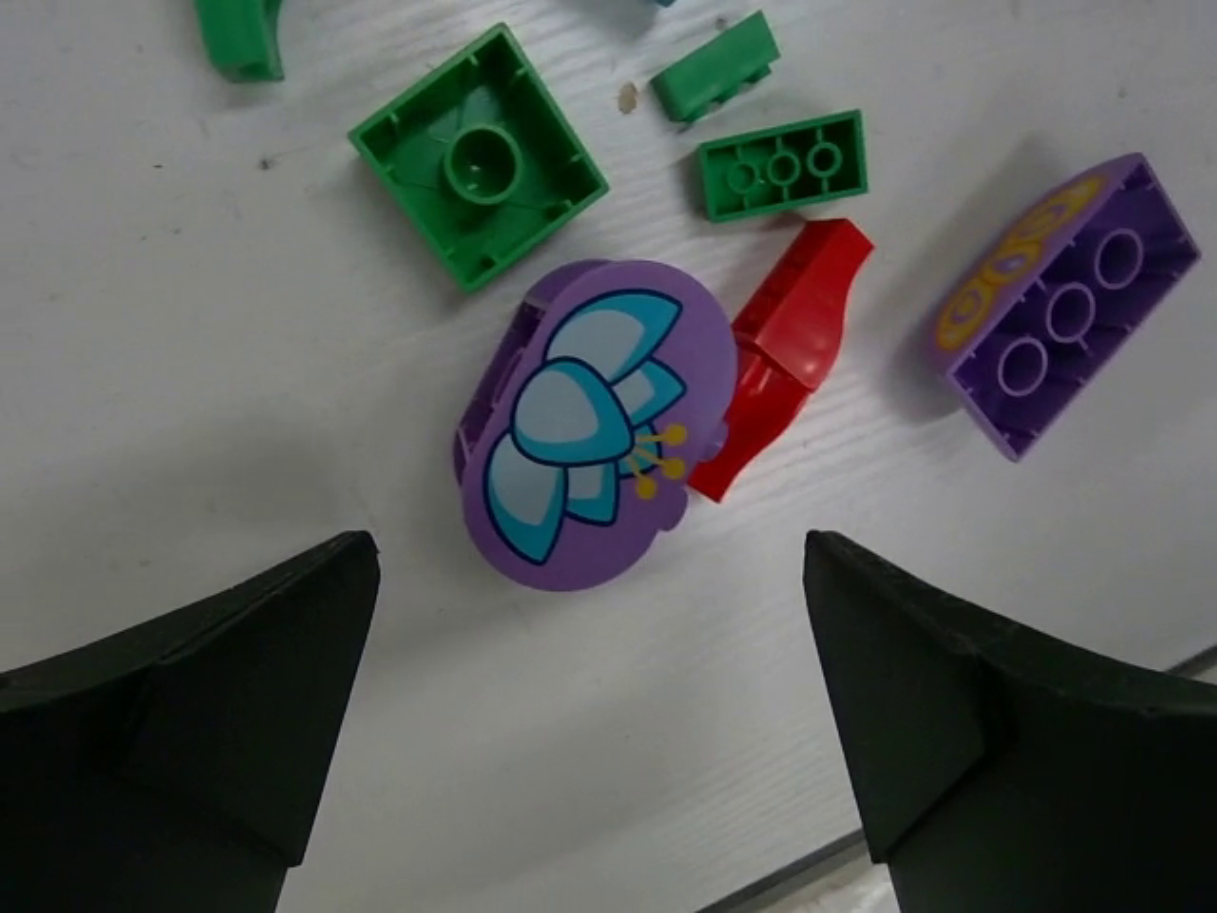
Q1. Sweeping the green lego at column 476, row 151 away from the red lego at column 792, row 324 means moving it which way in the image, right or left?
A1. Left.

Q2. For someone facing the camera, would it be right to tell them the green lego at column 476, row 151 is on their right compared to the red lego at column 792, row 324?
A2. Yes.

